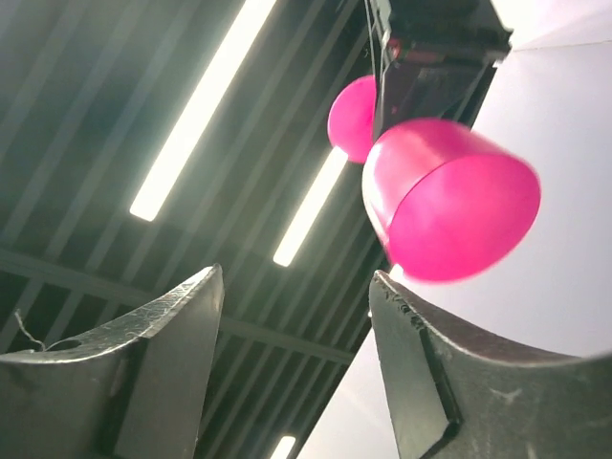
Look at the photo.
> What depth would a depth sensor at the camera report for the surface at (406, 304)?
About 0.10 metres.
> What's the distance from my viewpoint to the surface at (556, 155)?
About 0.66 metres.
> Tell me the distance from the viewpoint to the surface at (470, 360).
About 0.06 metres.
